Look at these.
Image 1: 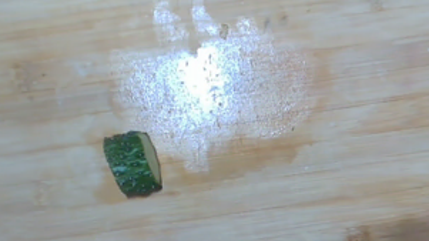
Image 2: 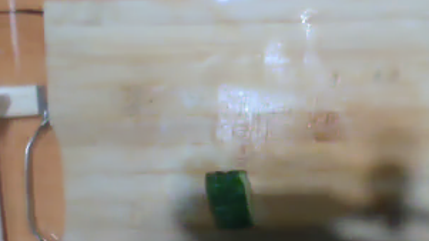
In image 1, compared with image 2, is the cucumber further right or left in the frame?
Left
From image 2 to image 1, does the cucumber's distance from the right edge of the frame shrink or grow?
Grow
